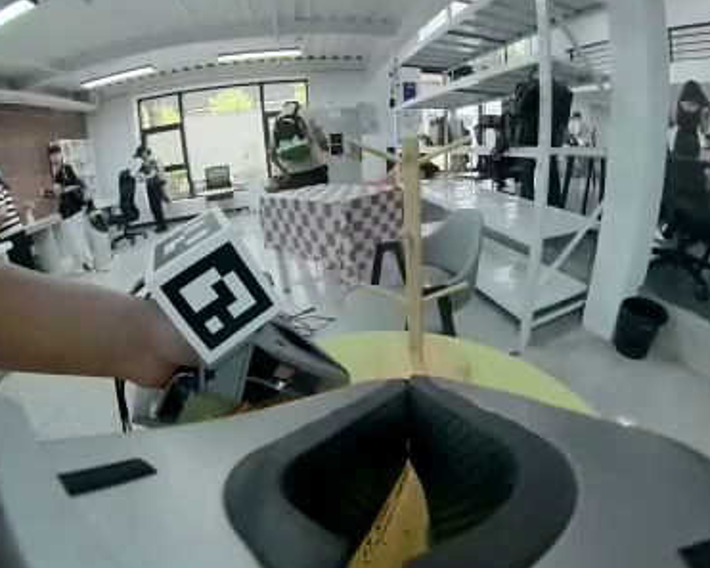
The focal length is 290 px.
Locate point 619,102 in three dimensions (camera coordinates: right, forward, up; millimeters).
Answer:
(1177, 799, 799)

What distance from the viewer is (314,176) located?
2675mm

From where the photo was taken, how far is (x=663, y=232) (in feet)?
3.643

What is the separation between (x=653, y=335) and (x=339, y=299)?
1.932 metres

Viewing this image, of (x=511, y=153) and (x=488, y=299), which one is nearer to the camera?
(x=511, y=153)

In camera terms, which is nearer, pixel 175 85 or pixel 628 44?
pixel 628 44

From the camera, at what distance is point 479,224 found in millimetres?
921

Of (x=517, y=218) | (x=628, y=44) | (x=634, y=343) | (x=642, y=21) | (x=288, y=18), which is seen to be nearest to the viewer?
(x=642, y=21)

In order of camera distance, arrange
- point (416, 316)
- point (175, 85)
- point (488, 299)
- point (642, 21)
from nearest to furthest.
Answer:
point (416, 316), point (642, 21), point (488, 299), point (175, 85)

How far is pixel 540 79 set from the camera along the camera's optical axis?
82.3cm

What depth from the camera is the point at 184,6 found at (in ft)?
6.767

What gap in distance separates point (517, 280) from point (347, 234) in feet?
3.652

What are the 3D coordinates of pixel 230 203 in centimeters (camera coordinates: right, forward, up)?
(-227.3, 503.1, 137.2)

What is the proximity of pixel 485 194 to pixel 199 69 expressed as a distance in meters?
5.122

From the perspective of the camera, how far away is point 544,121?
889mm

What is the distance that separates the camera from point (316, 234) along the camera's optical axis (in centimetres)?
174.3

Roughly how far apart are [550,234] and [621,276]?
1.481ft

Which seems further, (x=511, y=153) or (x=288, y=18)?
(x=288, y=18)

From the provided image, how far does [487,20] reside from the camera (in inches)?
45.52

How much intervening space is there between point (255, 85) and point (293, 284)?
4.036 metres

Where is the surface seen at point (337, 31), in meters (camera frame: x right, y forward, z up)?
(-0.367, 2.867, 3.141)

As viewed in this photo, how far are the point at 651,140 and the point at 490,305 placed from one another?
52.58 inches

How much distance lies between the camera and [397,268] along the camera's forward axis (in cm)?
132.1
